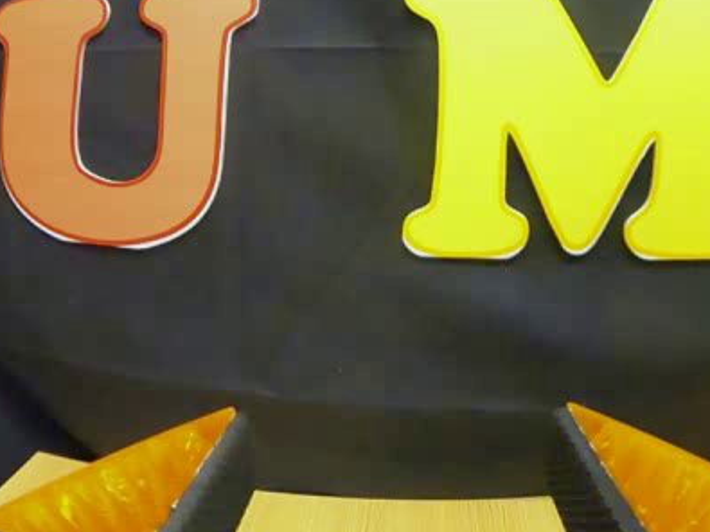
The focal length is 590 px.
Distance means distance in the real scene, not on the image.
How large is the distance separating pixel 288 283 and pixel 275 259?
0.88 inches

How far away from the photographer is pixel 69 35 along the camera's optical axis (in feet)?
1.185

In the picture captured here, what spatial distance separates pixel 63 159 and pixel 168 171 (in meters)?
0.091

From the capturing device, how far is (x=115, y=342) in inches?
17.69

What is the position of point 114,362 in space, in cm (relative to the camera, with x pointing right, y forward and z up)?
(-20.5, 45.7, -9.8)

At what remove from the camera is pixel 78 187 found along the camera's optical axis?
404mm

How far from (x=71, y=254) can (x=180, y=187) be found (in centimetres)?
11.8

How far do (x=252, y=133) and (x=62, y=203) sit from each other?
169 millimetres

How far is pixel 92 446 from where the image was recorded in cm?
49.4

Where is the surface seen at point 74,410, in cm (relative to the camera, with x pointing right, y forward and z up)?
(-26.0, 47.8, -16.0)

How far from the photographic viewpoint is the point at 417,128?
0.380 metres

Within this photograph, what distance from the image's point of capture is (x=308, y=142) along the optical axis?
0.388m

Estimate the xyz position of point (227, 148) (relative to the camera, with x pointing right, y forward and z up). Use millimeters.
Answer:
(-91, 389, 91)

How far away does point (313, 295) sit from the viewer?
43.0 cm

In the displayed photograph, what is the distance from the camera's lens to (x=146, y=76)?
1.230 ft

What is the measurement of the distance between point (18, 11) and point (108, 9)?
0.083m

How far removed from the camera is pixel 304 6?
0.353 metres
